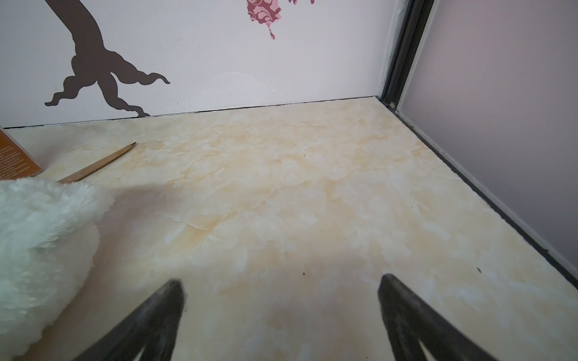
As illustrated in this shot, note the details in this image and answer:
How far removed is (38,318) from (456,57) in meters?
0.549

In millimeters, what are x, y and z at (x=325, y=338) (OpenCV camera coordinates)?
(33, 117, 151)

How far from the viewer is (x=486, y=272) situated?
179 millimetres

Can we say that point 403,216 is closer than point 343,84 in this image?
Yes

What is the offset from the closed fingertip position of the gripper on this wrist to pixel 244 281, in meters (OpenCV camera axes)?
(-0.032, 0.043, 0.088)

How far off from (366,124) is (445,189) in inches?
6.27

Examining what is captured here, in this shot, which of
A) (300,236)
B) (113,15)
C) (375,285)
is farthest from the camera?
(113,15)

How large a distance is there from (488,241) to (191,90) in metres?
0.516

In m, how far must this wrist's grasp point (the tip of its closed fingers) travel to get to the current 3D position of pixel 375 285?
0.123

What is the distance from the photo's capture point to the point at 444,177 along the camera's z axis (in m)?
0.263

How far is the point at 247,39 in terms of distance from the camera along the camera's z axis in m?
0.402

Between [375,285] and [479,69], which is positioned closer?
[375,285]

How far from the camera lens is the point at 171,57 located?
40.4 cm

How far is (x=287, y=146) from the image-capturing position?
12.77 inches

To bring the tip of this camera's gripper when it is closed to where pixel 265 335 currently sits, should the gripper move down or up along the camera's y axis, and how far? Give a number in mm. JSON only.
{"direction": "down", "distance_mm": 66}

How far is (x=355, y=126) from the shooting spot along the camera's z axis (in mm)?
360

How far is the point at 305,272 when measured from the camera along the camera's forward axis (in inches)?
7.32

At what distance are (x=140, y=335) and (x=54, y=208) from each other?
13.6 cm

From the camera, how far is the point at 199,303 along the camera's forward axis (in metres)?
0.171

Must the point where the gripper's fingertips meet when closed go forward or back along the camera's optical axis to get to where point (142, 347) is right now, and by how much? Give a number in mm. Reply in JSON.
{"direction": "back", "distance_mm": 25}

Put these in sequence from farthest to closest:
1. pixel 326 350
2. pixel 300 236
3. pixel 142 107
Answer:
pixel 142 107 > pixel 300 236 > pixel 326 350

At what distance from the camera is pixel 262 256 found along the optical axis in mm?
198

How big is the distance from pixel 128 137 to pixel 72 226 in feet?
0.875

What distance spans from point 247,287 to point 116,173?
0.255 meters

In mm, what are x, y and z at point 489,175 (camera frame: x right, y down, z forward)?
(291, 6, 282)

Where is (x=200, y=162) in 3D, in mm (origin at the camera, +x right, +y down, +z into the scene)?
(-120, -13, 305)

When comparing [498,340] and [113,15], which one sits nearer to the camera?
[498,340]
